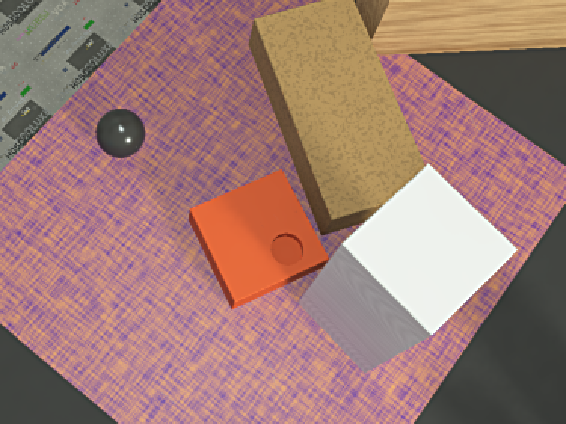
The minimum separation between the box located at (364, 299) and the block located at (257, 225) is 0.7cm.
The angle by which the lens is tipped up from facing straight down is 19°.
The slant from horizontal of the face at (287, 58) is 0°.
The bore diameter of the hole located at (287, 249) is 2.5cm.
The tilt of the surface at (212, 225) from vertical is 90°.
